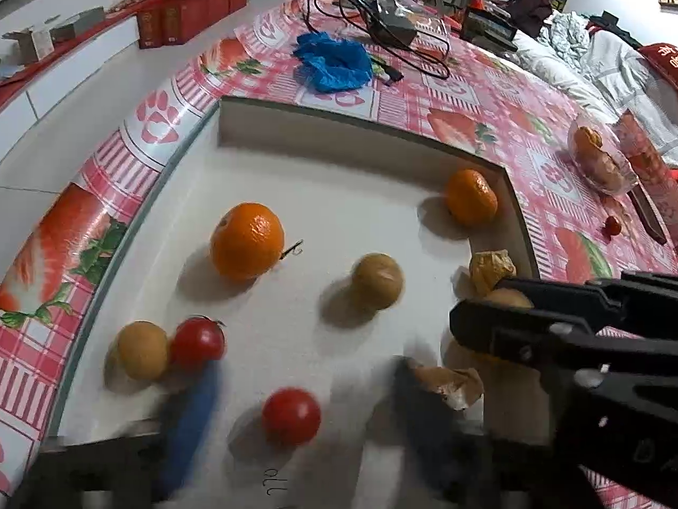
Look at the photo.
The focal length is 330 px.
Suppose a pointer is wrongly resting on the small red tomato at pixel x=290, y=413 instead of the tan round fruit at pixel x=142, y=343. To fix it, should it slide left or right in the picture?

left

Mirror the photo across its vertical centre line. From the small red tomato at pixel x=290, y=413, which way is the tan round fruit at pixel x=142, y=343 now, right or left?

right

